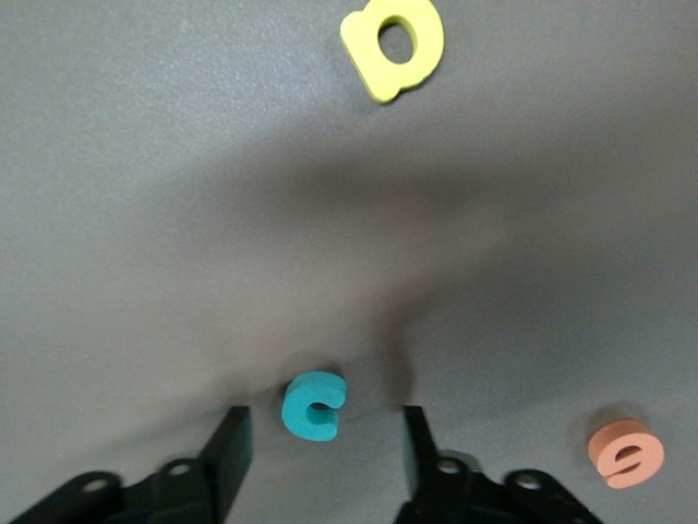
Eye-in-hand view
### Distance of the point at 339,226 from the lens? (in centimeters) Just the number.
13.5

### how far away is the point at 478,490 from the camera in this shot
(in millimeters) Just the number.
110

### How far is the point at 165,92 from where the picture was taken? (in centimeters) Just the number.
12.1

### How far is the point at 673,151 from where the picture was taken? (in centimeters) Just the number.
13.1

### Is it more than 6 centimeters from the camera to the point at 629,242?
Yes

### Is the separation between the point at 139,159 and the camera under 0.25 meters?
Yes

